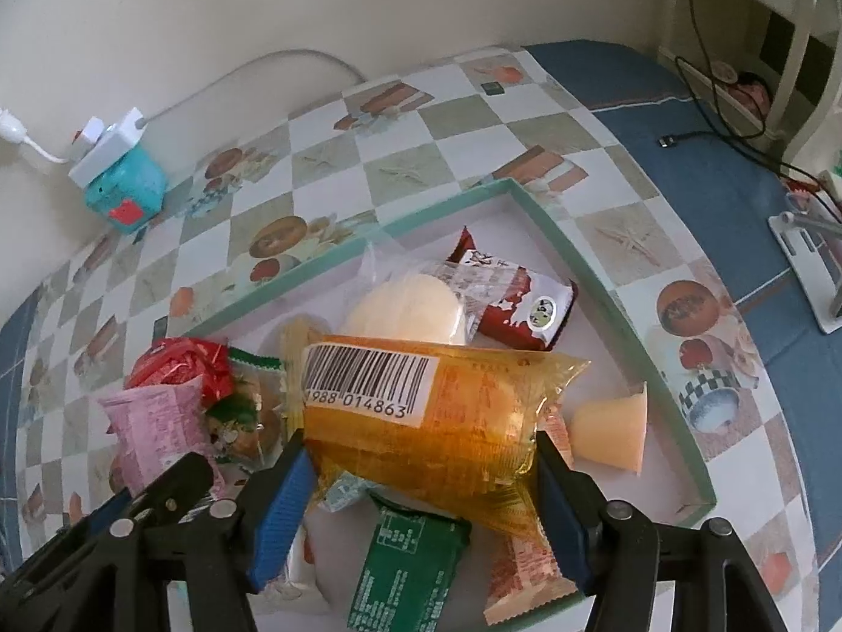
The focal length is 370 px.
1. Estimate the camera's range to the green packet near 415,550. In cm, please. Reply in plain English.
Measured from the camera, the green packet near 415,550 is 15.0 cm away.
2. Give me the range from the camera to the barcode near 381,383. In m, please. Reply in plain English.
In this image, the depth of the barcode near 381,383 is roughly 0.108 m.
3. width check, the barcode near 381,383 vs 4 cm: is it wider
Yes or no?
no
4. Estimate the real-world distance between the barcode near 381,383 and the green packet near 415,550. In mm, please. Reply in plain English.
Measured point to point, the barcode near 381,383 and the green packet near 415,550 are 94 mm apart.
